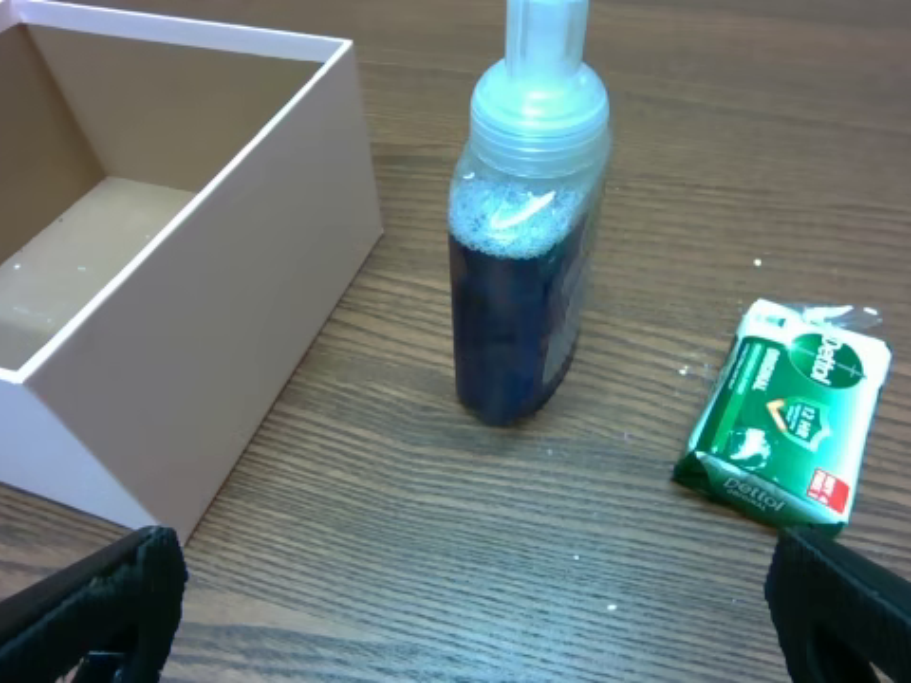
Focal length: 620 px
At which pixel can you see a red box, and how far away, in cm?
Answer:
The camera can't see the red box from here.
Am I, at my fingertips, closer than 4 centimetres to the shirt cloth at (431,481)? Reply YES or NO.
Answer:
The camera can't see the shirt cloth from here.
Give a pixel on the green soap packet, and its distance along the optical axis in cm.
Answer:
(790,406), 22.4 centimetres
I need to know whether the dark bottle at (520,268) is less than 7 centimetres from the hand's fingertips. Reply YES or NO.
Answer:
NO
